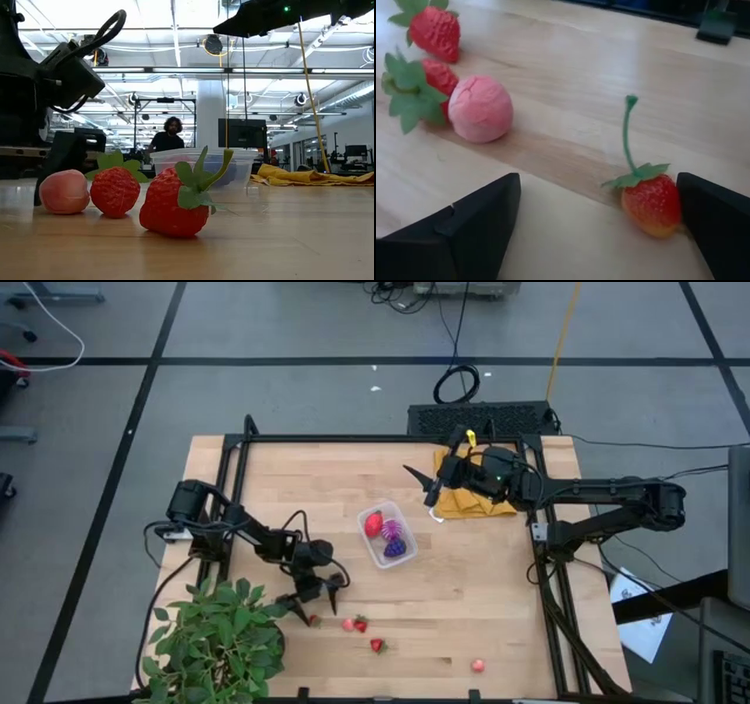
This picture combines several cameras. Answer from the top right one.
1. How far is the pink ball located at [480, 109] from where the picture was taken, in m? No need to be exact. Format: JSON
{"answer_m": 0.12}
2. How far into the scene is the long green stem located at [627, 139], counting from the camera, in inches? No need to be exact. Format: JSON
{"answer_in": 5}
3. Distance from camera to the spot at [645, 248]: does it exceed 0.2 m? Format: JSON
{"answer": false}
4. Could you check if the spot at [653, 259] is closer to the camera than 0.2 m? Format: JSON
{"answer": true}
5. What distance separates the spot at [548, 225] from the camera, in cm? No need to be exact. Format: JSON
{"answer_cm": 11}
